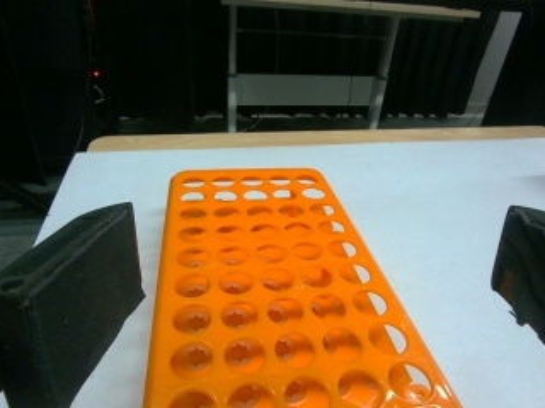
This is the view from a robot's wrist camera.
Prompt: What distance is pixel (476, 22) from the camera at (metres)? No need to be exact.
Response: 2.25 metres.

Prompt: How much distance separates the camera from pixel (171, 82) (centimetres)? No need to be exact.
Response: 169 centimetres.

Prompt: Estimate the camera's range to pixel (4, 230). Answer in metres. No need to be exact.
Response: 1.26 metres.

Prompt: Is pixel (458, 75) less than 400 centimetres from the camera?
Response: Yes.

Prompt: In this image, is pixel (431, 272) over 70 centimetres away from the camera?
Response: No.

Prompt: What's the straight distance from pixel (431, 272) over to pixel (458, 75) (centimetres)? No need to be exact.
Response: 257 centimetres.

